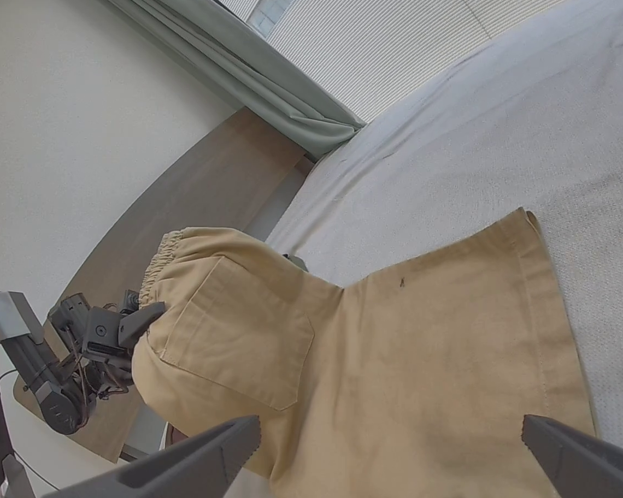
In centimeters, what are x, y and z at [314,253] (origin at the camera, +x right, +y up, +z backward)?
(0.5, -0.8, -56.6)

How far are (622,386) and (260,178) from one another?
133.2 cm

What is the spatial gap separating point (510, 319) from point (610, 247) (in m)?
0.08

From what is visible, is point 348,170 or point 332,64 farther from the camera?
point 332,64

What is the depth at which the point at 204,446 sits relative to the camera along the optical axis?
0.222ft

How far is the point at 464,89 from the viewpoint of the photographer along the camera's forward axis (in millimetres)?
531

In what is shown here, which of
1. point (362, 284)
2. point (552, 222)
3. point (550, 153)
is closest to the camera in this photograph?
point (552, 222)

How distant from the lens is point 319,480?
19.4cm

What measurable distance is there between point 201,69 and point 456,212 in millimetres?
1405

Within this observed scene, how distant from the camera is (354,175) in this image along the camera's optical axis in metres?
0.69

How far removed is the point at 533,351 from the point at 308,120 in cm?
130.2

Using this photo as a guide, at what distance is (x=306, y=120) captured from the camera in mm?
1251

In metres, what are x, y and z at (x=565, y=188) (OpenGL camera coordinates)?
(0.198, 0.056, -0.167)

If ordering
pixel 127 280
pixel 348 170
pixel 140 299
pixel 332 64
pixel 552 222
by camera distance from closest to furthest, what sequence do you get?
pixel 552 222 → pixel 140 299 → pixel 348 170 → pixel 127 280 → pixel 332 64

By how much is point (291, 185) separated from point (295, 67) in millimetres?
531

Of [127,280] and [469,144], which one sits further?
[127,280]

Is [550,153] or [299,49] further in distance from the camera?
[299,49]

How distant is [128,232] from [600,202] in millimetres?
1183

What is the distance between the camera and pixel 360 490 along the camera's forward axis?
159 millimetres

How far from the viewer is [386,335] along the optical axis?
246 mm

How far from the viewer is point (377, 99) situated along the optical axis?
1.20 m

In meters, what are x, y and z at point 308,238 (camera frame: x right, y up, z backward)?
(-0.007, 0.023, -0.666)

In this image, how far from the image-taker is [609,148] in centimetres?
14.5
